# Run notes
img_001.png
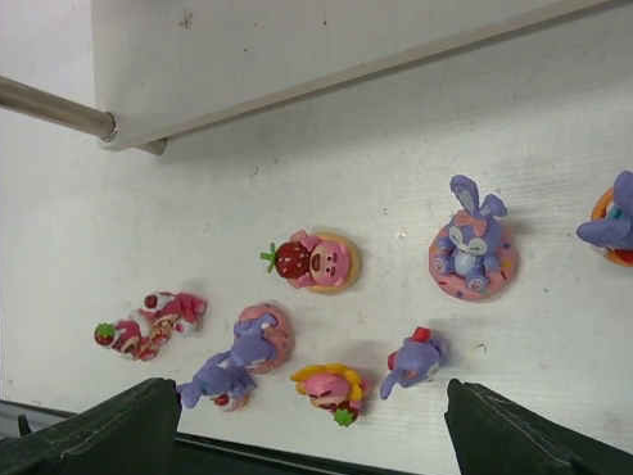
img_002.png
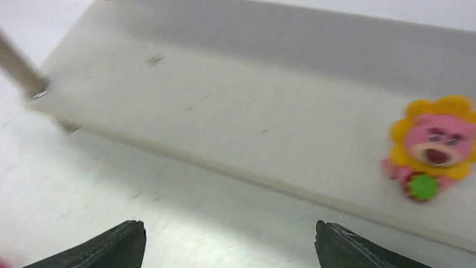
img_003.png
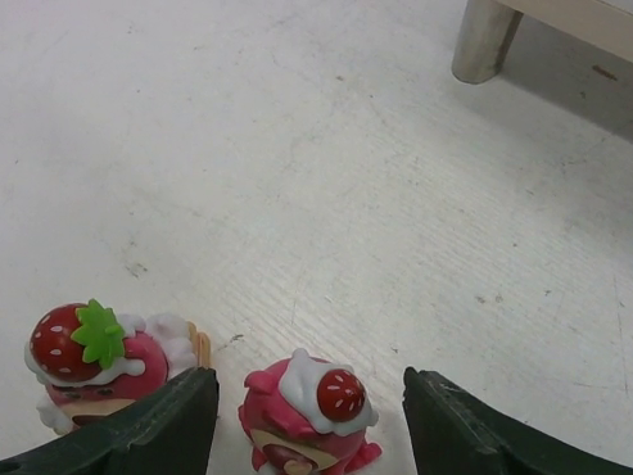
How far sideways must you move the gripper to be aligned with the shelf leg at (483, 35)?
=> Right 7.5 centimetres.
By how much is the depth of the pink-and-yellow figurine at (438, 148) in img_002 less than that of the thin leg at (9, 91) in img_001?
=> 20.9 centimetres.
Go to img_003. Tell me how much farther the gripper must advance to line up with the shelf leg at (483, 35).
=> 14.0 centimetres.
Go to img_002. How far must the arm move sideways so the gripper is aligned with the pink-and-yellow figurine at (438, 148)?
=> Right 12.8 centimetres.
